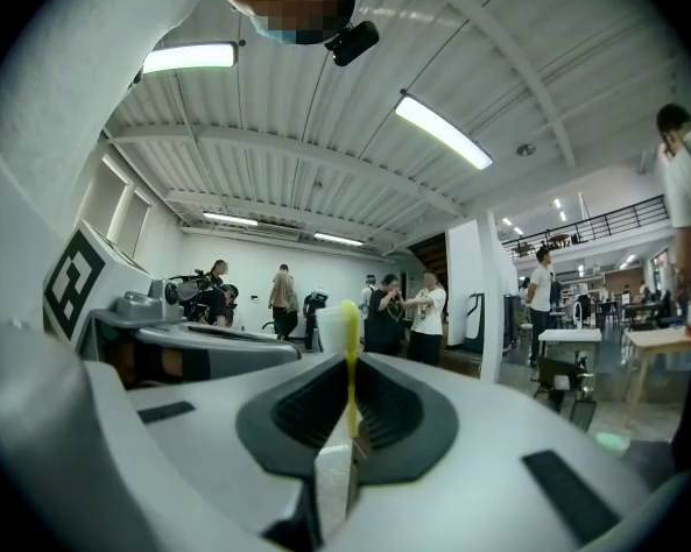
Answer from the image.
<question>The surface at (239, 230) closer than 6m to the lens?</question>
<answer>Yes.</answer>
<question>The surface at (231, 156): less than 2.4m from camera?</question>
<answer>Yes.</answer>
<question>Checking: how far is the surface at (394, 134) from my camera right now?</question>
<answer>1.36m.</answer>
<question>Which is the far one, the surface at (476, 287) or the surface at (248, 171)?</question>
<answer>The surface at (476, 287).</answer>
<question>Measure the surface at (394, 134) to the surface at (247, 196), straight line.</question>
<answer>2.02m.</answer>
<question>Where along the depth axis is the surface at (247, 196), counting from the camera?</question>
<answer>2.15m.</answer>
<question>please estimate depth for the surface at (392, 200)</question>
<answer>2.31m.</answer>
